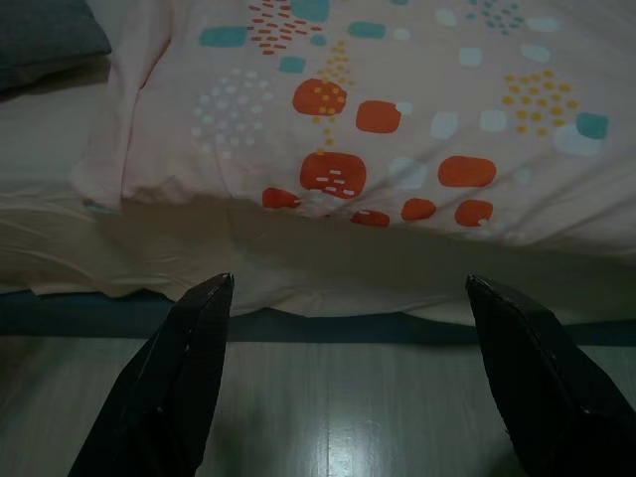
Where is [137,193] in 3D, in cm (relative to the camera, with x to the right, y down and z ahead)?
(-14.2, -3.2, 32.3)

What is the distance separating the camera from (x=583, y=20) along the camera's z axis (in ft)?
1.15

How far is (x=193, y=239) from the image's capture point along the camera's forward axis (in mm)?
423

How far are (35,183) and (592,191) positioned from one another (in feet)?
1.62

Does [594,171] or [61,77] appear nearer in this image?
[594,171]

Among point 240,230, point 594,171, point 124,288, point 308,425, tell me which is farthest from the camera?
point 308,425

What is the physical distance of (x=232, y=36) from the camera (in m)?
0.34

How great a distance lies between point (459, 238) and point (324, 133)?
134 millimetres

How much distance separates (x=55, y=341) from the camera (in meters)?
0.80

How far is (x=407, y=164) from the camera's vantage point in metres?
0.30

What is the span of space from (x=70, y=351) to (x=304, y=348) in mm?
463

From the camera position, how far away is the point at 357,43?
1.053 ft

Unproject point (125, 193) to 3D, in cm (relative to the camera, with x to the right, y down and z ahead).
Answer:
(-15.2, -3.2, 32.4)

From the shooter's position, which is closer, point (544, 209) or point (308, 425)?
point (544, 209)

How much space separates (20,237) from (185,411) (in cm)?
50.3

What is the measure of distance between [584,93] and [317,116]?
208mm

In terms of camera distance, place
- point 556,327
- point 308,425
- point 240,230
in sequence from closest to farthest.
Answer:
point 556,327
point 240,230
point 308,425

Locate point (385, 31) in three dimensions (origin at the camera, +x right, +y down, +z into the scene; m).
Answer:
(0.058, -0.164, 0.326)

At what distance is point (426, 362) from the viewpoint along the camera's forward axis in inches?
30.55

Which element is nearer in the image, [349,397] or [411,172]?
[411,172]

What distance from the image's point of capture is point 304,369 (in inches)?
29.67

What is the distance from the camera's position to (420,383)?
2.465 feet

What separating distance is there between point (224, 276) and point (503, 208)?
248 millimetres
